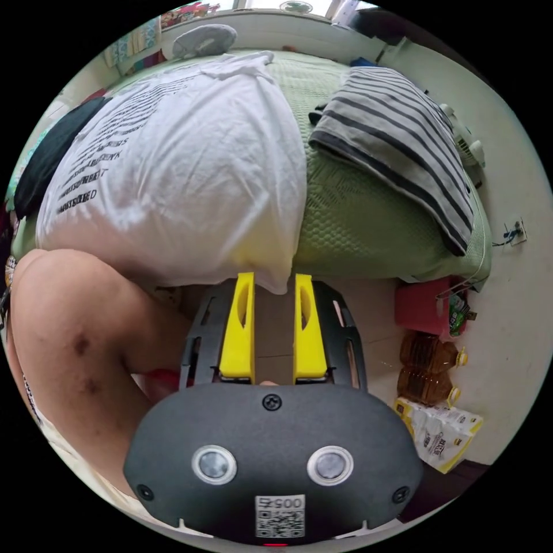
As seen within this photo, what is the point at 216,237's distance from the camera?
14.5 cm

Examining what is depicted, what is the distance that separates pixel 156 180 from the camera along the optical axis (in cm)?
11.3

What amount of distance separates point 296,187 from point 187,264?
5.82 inches

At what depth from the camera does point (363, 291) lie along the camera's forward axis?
680mm

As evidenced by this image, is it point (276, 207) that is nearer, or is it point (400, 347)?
point (276, 207)

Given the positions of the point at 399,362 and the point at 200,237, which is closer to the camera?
the point at 200,237

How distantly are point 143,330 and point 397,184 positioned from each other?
336 millimetres

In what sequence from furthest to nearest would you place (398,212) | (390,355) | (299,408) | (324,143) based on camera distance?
(390,355), (398,212), (324,143), (299,408)

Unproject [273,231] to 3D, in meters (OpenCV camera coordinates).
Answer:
(-0.005, -0.044, 0.143)

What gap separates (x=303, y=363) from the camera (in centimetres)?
6.3

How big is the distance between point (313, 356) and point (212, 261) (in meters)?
0.145

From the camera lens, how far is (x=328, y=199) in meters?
0.143

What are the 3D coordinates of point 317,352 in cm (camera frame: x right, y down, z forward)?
(1.7, 3.2, 6.7)

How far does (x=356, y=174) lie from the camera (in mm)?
134

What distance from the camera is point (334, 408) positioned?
0.042m

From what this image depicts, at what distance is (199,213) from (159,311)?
158mm

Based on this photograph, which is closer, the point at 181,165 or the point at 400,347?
the point at 181,165

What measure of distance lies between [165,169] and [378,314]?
34.27 inches

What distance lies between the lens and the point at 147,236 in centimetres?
13.7

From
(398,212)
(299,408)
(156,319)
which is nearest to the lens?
(299,408)

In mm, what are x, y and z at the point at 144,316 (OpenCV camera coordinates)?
(-167, 45, 156)

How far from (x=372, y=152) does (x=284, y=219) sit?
0.387 feet

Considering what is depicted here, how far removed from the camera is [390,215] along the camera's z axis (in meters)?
0.152
